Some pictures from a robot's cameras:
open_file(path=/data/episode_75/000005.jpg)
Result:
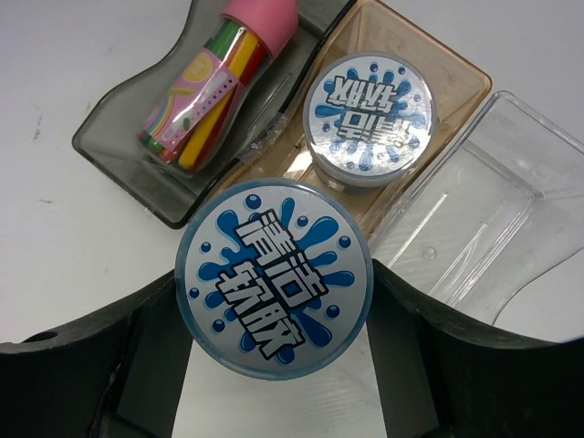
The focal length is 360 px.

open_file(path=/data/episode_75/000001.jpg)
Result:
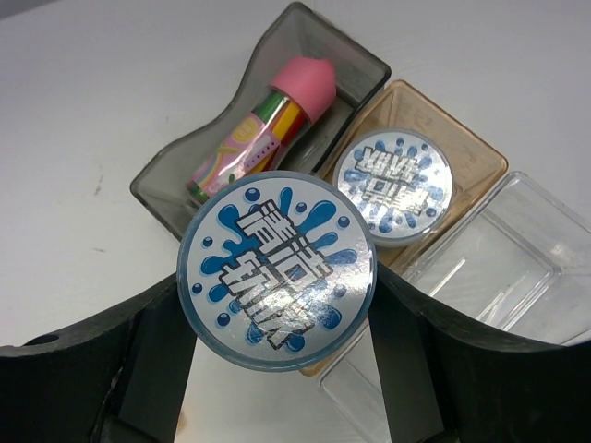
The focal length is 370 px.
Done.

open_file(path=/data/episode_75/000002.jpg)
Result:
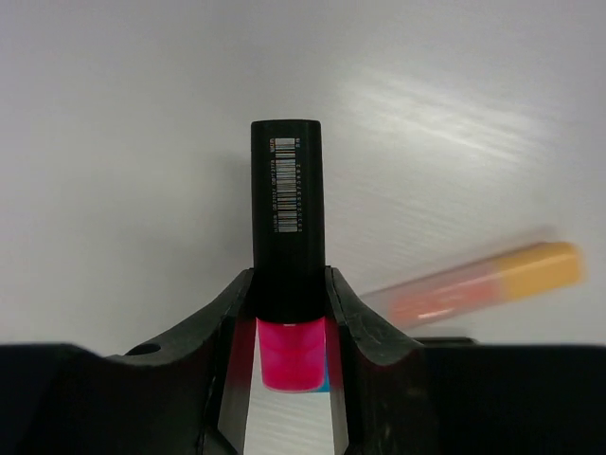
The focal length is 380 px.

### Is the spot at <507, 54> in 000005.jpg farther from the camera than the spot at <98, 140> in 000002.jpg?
yes

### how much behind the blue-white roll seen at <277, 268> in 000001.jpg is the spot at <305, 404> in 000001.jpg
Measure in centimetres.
14.4

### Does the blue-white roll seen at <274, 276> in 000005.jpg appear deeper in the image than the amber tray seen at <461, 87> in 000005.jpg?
no

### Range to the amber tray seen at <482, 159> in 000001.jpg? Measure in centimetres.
19.6

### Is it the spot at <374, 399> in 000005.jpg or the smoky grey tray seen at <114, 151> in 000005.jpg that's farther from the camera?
smoky grey tray seen at <114, 151> in 000005.jpg

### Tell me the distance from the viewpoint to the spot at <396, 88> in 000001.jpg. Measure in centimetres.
20.9

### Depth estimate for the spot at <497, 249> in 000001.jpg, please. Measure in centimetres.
24.8

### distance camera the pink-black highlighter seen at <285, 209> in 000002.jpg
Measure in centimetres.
12.7

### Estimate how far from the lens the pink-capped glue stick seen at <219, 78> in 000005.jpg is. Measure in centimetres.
20.8

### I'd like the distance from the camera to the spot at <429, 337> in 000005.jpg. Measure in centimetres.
7.6

